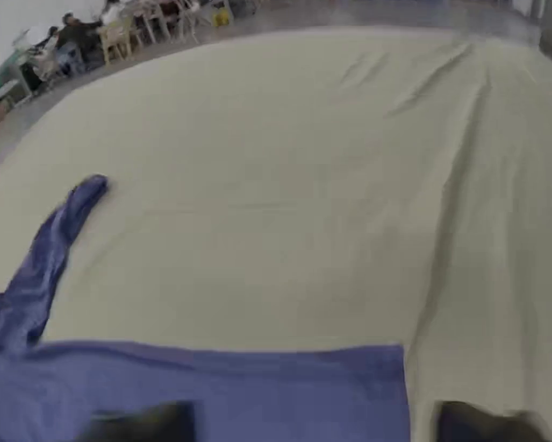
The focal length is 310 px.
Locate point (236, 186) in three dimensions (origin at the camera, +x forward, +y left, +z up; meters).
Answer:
(0.370, 0.048, 0.042)

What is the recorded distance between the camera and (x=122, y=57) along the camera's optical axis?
14.733 ft

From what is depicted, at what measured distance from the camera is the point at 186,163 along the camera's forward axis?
440 mm

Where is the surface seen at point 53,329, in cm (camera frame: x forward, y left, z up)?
(29.3, 27.4, -11.7)

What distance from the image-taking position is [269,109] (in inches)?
19.58

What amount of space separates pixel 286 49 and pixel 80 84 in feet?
18.322

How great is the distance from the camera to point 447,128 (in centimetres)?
36.7

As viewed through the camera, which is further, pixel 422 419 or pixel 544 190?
pixel 544 190

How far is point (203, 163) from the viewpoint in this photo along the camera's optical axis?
16.76 inches

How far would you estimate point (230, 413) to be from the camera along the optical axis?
7.47 inches

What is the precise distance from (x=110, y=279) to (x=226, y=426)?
0.720ft

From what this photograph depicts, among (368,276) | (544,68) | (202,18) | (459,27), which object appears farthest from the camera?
(202,18)

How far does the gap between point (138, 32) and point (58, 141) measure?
4.940 meters

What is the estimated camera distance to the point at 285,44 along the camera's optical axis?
806mm

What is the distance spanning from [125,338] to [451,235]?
1.067ft

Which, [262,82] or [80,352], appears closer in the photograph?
[80,352]

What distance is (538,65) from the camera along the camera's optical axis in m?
0.528

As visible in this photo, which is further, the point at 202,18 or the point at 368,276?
the point at 202,18

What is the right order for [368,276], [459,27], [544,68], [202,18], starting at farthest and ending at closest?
[202,18]
[459,27]
[544,68]
[368,276]

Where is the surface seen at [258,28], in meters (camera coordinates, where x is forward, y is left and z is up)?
(3.565, 0.297, 2.543)

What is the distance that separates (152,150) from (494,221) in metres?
0.514

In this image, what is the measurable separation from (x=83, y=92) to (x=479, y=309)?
64.68 inches

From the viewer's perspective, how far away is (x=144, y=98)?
0.759 m
